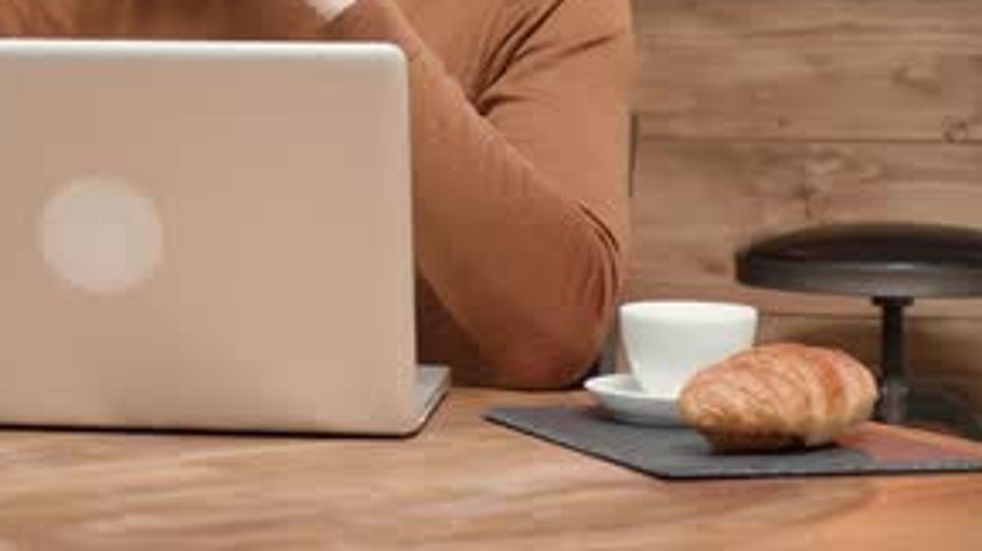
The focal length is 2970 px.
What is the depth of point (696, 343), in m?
1.729
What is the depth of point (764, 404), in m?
1.615
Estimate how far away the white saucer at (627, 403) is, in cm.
171.8
